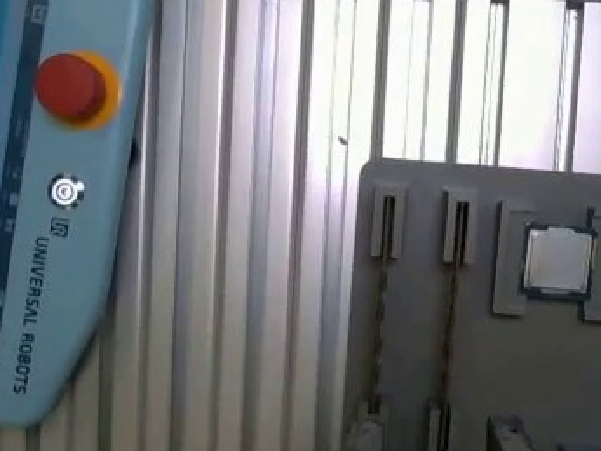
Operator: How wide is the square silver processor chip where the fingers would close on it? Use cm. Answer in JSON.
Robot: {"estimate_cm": 3.3}
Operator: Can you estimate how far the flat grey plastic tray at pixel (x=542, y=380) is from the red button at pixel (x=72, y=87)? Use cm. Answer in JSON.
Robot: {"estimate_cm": 27.0}
